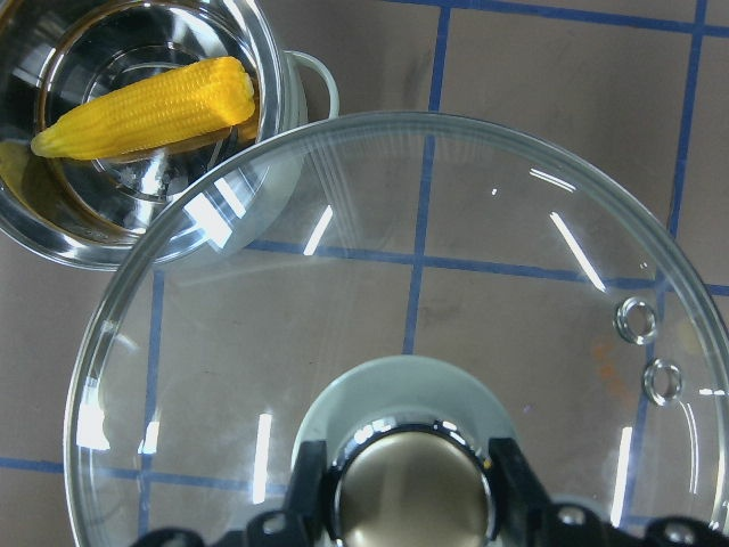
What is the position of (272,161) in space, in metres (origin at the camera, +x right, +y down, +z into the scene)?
(-0.038, -0.042, 0.204)

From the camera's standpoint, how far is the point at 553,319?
452 millimetres

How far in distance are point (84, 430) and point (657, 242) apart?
22.3 cm

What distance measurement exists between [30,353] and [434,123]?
483 mm

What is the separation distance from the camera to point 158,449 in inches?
8.23

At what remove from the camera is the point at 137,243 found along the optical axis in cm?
19.6

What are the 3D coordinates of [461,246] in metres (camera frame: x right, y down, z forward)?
(0.073, -0.019, 0.427)

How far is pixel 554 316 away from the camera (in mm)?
455

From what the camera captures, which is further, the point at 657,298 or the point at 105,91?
the point at 105,91

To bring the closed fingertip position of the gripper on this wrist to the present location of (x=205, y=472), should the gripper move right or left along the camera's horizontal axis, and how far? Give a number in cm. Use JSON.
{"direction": "left", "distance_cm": 7.8}

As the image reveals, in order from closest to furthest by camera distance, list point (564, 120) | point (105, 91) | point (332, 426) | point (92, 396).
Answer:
point (332, 426)
point (92, 396)
point (105, 91)
point (564, 120)

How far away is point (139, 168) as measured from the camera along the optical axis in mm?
444

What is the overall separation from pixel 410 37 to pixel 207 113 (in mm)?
202

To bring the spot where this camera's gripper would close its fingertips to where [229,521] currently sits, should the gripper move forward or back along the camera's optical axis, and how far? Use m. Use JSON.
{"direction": "forward", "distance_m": 0.052}

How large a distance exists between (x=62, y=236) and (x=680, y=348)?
386 millimetres

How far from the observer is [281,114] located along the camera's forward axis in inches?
14.37

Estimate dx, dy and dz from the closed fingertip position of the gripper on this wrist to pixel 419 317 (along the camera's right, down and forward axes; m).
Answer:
(0.031, -0.019, 0.293)

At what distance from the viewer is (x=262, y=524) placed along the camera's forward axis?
110 millimetres

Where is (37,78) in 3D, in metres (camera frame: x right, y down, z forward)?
(-0.262, -0.150, 0.410)

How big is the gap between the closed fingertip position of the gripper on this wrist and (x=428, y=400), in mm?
23

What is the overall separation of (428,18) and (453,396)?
41.9 cm

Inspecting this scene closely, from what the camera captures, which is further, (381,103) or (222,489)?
(381,103)

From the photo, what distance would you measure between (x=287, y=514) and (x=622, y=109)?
0.492 meters

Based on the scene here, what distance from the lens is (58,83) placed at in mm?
423

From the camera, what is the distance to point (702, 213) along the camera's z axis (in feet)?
1.626

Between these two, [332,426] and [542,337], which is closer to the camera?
[332,426]

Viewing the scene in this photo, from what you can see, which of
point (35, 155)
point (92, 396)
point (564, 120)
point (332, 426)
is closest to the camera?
point (332, 426)
